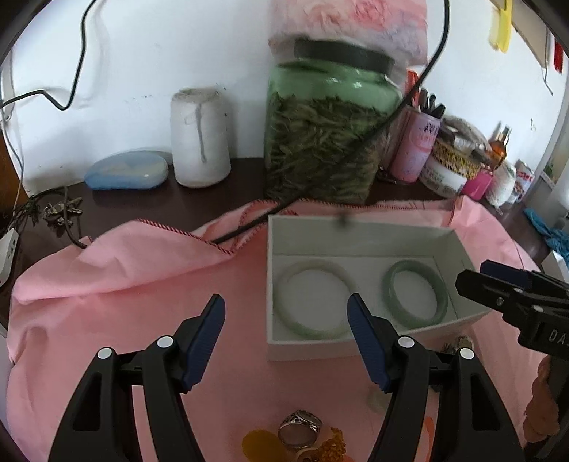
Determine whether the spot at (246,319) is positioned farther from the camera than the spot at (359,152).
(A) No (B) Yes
A
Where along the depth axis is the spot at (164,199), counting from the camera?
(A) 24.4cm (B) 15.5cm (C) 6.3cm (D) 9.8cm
A
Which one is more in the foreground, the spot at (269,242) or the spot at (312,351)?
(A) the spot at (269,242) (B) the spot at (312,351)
B
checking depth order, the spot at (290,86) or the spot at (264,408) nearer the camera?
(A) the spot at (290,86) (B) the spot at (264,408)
B
